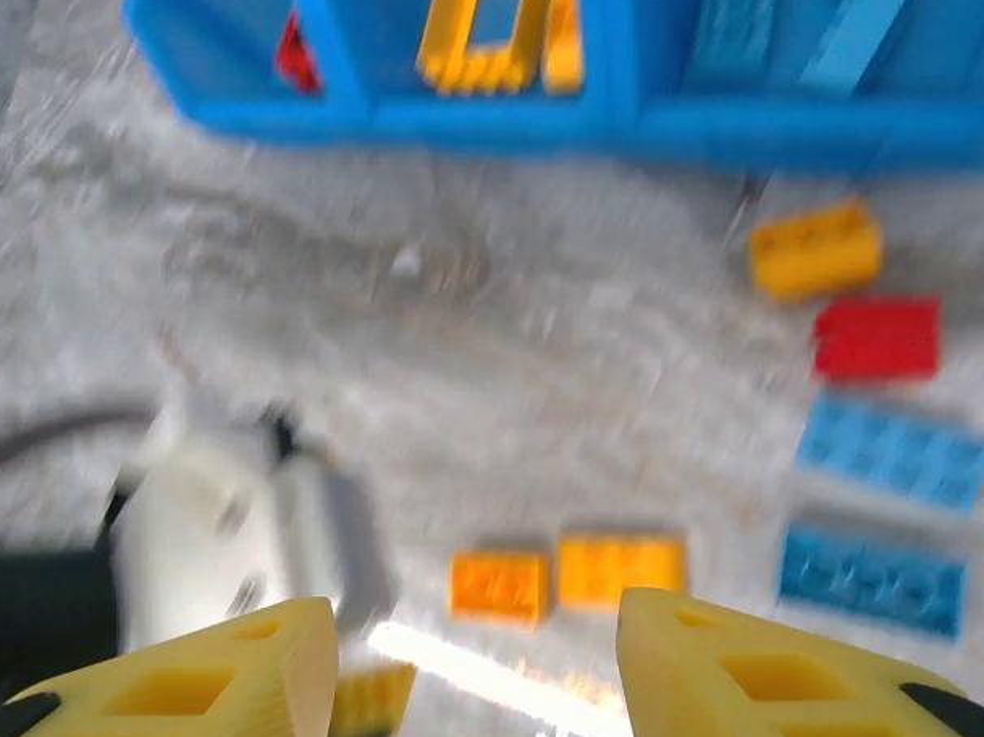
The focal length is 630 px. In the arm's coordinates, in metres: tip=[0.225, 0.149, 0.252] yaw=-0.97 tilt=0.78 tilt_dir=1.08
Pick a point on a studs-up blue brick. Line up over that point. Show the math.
Studs-up blue brick: at (910, 587)
Going straight down, the gripper lands at: (679, 557)
Gap right in the picture ≈ 0.089 m
Gap up in the picture ≈ -0.012 m
Picture right, in the arm's axes = (cos(yaw), sin(yaw)) = (cos(-0.97), sin(-0.97)) = (0.565, -0.825)
Picture up, in the arm's axes = (-sin(yaw), cos(yaw)) = (0.825, 0.565)
Move = gap right · picture right + gap up · picture up = 0.089 · (0.565, -0.825) + (-0.012) · (0.825, 0.565) = (0.040, -0.080) m
Target = tip + move = (0.225, 0.149) + (0.040, -0.080) = (0.265, 0.069) m
Distance to move = √(0.040² + (-0.080)²) = 0.089 m
Lined up already (within 0.02 m)? 0.089 ≥ 0.02, so no
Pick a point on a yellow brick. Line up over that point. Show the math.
Yellow brick: at (828, 251)
Going straight down, the gripper lands at: (679, 557)
Gap right in the picture ≈ 0.077 m
Gap up in the picture ≈ 0.125 m
Picture right, in the arm's axes = (cos(yaw), sin(yaw)) = (cos(-0.97), sin(-0.97)) = (0.565, -0.825)
Picture up, in the arm's axes = (-sin(yaw), cos(yaw)) = (0.825, 0.565)
Move = gap right · picture right + gap up · picture up = 0.077 · (0.565, -0.825) + 0.125 · (0.825, 0.565) = (0.147, 0.007) m
Target = tip + move = (0.225, 0.149) + (0.147, 0.007) = (0.372, 0.156) m
Distance to move = √(0.147² + 0.007²) = 0.147 m
Lined up already (within 0.02 m)? 0.147 ≥ 0.02, so no
